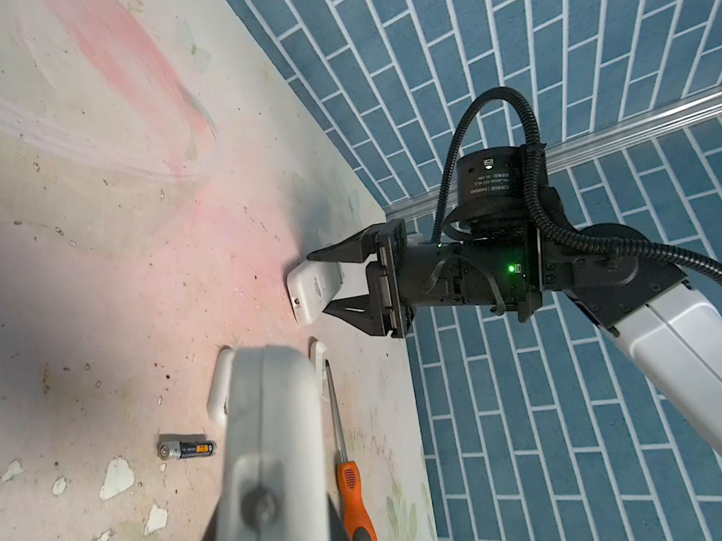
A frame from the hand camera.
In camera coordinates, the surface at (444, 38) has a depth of 59.4 cm.
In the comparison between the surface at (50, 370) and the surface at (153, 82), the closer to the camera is the surface at (50, 370).
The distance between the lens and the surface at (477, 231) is 39.6 cm.
